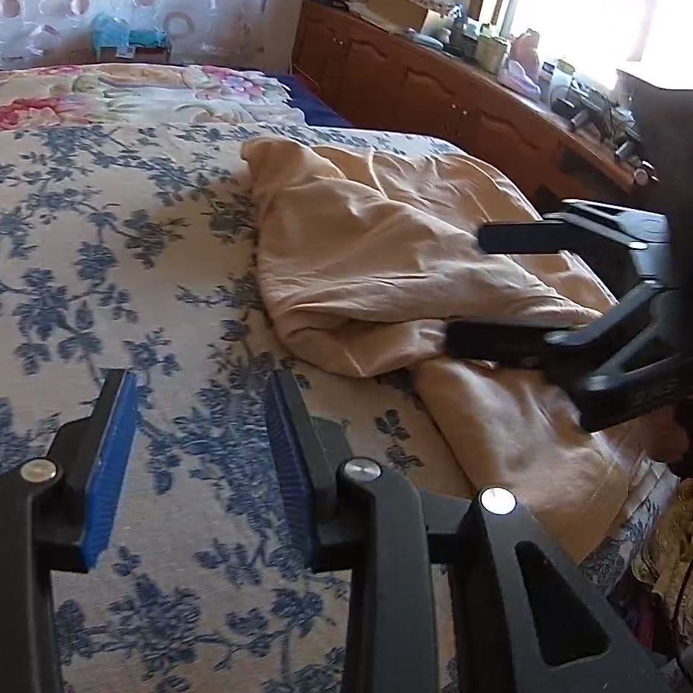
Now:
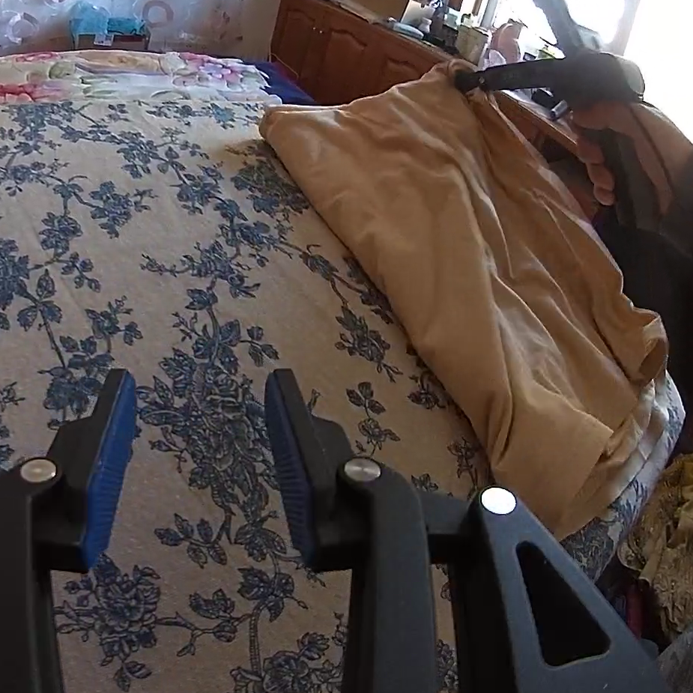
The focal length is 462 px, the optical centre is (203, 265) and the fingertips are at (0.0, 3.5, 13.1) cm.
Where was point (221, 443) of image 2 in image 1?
[256, 471]
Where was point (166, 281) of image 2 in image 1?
[202, 312]
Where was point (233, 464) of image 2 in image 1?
[267, 491]
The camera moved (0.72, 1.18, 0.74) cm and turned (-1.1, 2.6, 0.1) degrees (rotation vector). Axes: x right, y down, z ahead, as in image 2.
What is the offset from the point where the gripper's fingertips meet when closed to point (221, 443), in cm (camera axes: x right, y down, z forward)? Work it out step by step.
Match in image 1: (256, 471)
Lens distortion: too large to triangulate
Estimated depth: about 17.4 cm
Right of the camera: about 0.7 cm
Down from the camera: about 7.1 cm
Offset = (right, down, depth) - fingertips = (0.7, 7.1, 17.4) - (0.0, 3.5, 13.1) = (0.7, 3.6, 4.3) cm
Is that point where the fingertips would close? no
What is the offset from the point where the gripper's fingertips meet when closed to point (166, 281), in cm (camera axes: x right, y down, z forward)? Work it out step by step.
Match in image 1: (202, 312)
Lens distortion: small
With the camera's turn undone = (202, 312) rotated by (1.1, -2.6, -0.1) degrees = (181, 303)
Parallax in y = 303 - 281 = 22 px
Pixels from centre = 303 - 265 = 38 px
Depth = (focal length * move down - pixels from centre * move ahead) / parallax = (462 * 1.18 - 38 * 0.74) / 22 = (545.16 - 28.12) / 22 = 517.04 / 22 = 23.5 cm
Right of the camera = (x - centre x) * depth / focal length = (166 - 203) * 23.5 / 462 = -1.9 cm
Down from the camera = (y - centre y) * depth / focal length = (281 - 265) * 23.5 / 462 = 0.8 cm
Offset = (right, down, depth) - fingertips = (-1.9, 0.8, 23.5) - (0.0, 3.5, 13.1) = (-1.9, -2.7, 10.4) cm
Is that point where the fingertips would close? no
